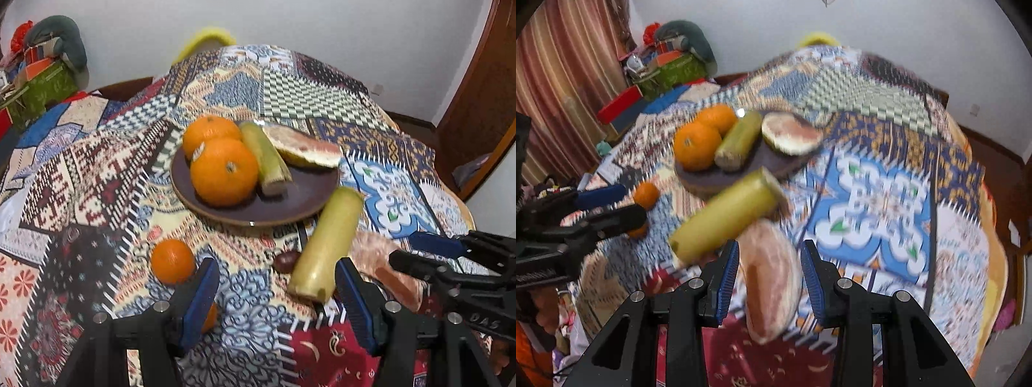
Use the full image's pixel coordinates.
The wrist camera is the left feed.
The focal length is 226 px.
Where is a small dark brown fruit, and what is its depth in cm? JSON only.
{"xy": [287, 260], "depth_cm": 18.8}
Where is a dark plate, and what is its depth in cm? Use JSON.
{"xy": [307, 196], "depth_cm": 24.0}
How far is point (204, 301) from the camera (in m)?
0.089
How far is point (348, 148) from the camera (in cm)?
30.5
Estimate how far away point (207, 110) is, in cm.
34.6
